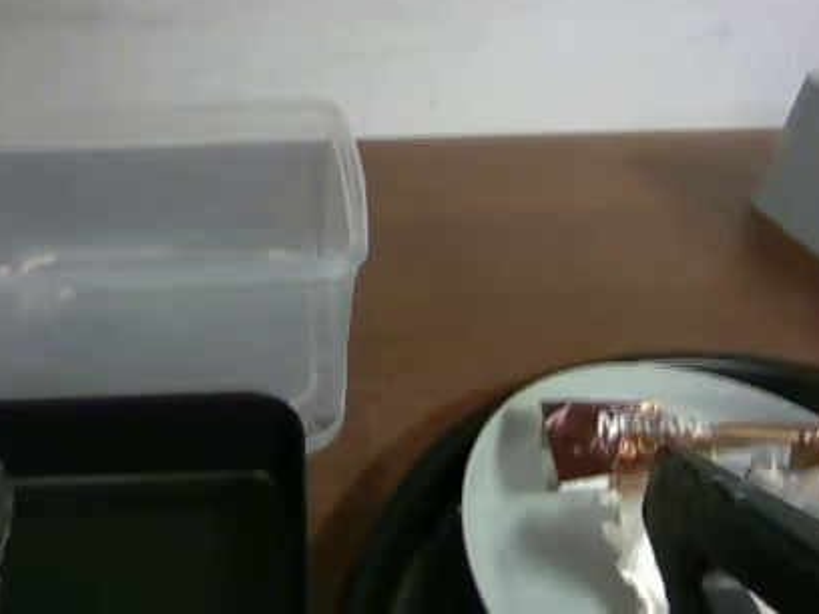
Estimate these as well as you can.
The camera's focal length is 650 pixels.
> Before approaching the round black tray located at (404, 514), how far must I move horizontally and vertically to be lined up in mm? Roughly is fine. Number only. Positive means left and down.
-28, 131
> Find the gripper displacement, left-right and up-down in the camera view, that aligns it with the plate located at (524, 514). Use mm. Roughly is fine. Number only. Use signs: + is left and down.
-77, 136
> How far does the TCP still need to travel forward to reach the level of the brown wrapper located at (605, 444) in mm? Roughly is fine. Number only.
130
> From the wrist camera, does the shallow black tray located at (53, 474) show up left or right of the gripper?
left
